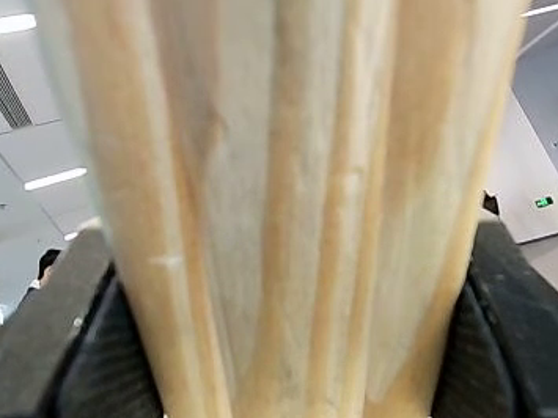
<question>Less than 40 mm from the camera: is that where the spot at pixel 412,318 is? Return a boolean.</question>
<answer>false</answer>
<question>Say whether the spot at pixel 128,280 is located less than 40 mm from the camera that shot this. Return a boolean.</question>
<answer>false</answer>
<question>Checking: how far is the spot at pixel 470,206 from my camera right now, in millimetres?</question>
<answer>approx. 62 mm</answer>
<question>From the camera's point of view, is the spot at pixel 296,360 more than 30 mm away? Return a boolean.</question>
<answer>true</answer>
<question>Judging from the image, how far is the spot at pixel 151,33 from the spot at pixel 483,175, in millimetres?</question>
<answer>approx. 44 mm</answer>
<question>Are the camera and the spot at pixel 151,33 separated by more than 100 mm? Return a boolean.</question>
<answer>false</answer>
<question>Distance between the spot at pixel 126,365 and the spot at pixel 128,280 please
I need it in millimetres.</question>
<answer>approx. 12 mm</answer>
